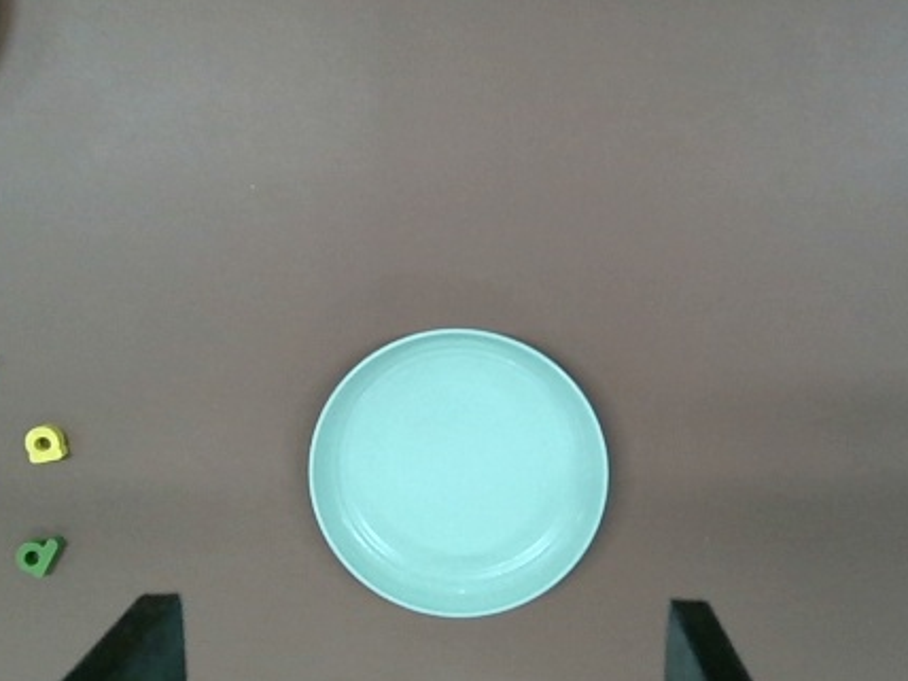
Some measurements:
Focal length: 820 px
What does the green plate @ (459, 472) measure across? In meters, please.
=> The green plate @ (459, 472): about 0.201 meters.
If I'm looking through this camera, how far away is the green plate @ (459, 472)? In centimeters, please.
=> 56.3 centimeters or so.
